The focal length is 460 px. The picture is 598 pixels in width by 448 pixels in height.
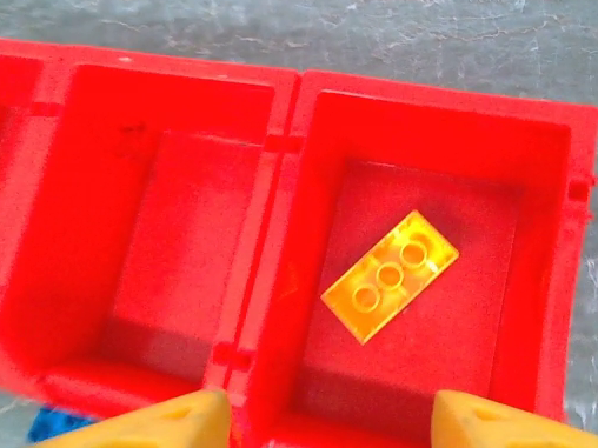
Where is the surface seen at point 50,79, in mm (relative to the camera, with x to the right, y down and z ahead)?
(-120, -70, 232)

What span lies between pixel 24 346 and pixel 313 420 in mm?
143

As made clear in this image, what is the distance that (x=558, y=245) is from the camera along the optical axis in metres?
0.161

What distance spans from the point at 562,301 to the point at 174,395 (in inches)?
7.17

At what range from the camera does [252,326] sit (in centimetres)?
18.1

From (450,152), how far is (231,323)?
0.428ft

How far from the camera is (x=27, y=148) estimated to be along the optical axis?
22.6 cm

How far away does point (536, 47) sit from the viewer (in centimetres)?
25.7

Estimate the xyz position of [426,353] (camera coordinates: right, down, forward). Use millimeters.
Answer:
(67, 68, 234)

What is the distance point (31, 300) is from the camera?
0.725ft

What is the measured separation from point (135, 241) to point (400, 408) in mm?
182

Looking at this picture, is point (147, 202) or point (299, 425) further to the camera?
point (147, 202)

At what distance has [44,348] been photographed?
23.1cm

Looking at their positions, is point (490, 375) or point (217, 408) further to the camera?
point (490, 375)

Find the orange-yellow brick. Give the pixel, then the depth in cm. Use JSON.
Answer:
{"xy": [391, 274], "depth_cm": 22.4}

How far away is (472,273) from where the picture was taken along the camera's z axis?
237 millimetres

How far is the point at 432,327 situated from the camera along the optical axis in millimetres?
236

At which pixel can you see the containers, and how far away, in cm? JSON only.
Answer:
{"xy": [285, 79], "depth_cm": 20.2}

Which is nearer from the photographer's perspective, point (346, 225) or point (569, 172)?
point (569, 172)
